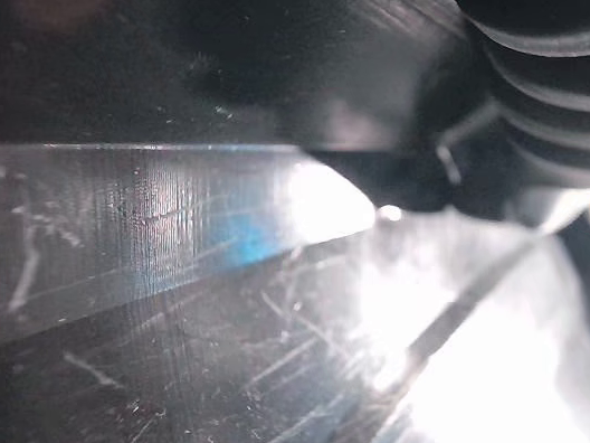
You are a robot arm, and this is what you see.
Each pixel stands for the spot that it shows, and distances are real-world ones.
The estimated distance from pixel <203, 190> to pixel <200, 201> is 0.3 centimetres.
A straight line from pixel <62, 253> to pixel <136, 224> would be 1.4 centimetres long.
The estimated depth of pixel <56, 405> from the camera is 5.7 centimetres.
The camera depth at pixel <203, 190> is 8.3 centimetres.
